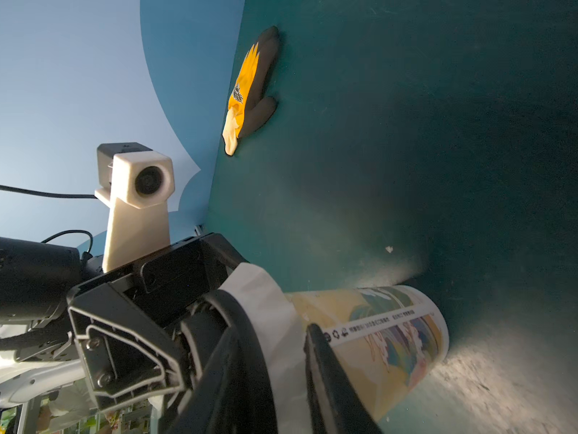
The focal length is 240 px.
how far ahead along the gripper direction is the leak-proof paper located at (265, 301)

1.5 centimetres

